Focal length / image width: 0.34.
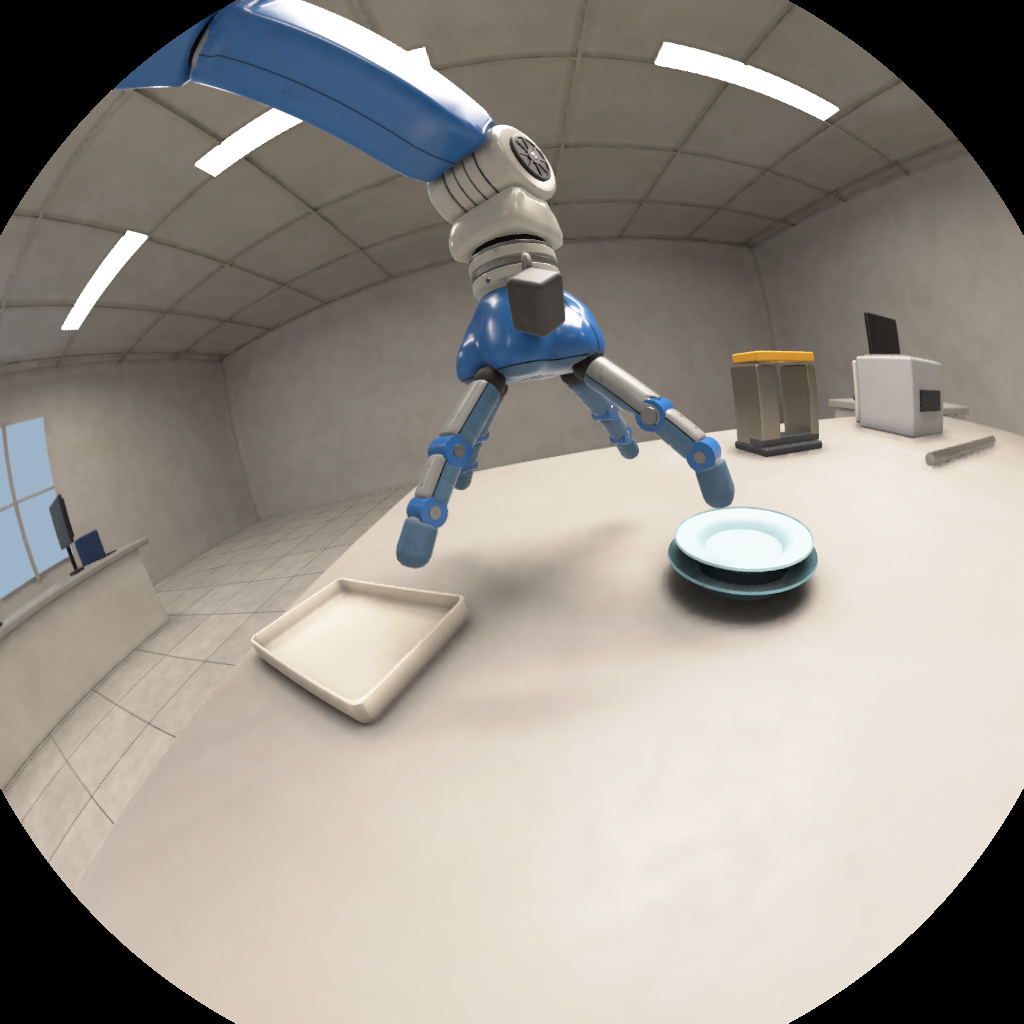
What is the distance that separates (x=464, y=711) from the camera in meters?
0.154

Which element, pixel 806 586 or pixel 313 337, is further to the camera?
pixel 313 337

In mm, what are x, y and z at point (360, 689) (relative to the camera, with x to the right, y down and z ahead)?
(-88, 103, 173)

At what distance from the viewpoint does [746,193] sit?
2.347 m

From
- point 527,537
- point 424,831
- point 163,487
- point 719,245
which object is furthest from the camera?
point 719,245

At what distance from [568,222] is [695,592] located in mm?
5272

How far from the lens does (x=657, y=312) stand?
4.555 metres

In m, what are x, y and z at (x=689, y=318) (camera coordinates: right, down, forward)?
(2.857, -3.114, 4.548)

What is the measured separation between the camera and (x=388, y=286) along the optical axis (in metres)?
4.496

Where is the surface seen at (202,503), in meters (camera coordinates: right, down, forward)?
(-5.216, -0.143, 4.288)

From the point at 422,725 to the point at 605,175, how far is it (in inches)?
176.73

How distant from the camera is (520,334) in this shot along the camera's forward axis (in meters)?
0.170

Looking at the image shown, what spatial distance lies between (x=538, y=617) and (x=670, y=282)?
20.104ft

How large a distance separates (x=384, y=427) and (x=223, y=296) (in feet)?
10.727

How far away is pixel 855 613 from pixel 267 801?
1.085 ft

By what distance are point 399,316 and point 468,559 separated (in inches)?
219.48

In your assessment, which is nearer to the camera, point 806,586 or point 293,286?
point 806,586

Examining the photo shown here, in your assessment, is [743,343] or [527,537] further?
[743,343]

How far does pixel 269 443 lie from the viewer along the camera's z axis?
17.350 ft

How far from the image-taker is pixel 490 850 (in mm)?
82

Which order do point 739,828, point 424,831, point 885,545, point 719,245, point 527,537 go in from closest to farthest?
point 739,828
point 424,831
point 885,545
point 527,537
point 719,245

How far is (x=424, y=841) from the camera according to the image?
87mm

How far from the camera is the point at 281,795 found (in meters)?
0.101
